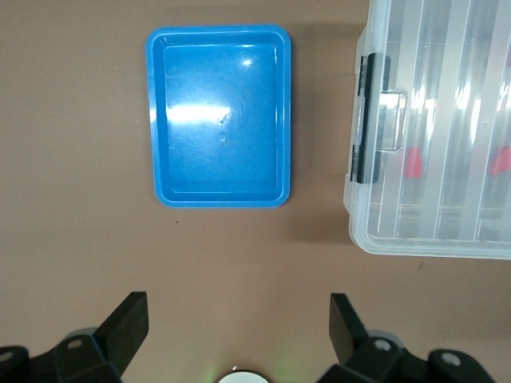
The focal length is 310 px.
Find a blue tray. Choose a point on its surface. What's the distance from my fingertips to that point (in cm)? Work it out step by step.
Where the fingertips would meet: at (238, 311), depth: about 16.4 cm
Blue tray: at (219, 80), depth: about 59.1 cm
Forward = object depth - fingertip depth = 59.1 - 16.4 = 42.7 cm
Right of the fingertips: about -6.4 cm
Down from the fingertips: about -28.2 cm
Distance = sqrt(forward^2 + right^2 + down^2) = sqrt(42.7^2 + (-6.4)^2 + (-28.2)^2) = 51.6 cm
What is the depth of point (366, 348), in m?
0.104
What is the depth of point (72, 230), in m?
0.657
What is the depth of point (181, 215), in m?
0.644
